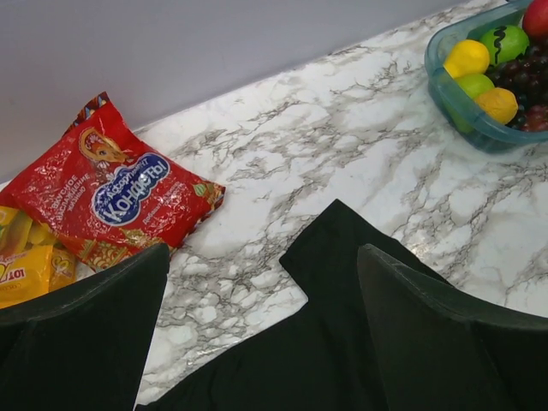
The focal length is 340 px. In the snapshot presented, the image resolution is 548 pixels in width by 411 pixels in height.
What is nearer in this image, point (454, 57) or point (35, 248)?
point (35, 248)

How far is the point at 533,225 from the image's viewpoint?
49.9 centimetres

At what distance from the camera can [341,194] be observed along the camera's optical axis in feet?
1.725

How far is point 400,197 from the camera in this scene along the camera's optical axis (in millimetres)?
522

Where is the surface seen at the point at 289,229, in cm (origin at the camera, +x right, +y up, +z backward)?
(2.0, -2.9, -50.4)

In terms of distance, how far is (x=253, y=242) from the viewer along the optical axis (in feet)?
1.628

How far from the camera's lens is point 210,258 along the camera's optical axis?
488 mm

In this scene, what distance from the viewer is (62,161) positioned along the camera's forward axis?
446 mm

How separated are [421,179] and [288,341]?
324 millimetres

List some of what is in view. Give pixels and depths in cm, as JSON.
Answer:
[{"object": "red snack bag", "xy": [111, 197], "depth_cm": 44.4}]

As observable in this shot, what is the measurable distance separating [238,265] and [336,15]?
46.4 centimetres

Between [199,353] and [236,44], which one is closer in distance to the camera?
[199,353]

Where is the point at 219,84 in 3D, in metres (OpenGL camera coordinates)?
(-0.101, 0.223, -0.594)

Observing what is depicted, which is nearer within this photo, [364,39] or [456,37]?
[456,37]

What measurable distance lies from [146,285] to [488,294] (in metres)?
0.487

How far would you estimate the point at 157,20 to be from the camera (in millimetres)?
448

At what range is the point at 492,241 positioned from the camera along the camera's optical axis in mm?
491

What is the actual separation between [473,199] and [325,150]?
0.244m
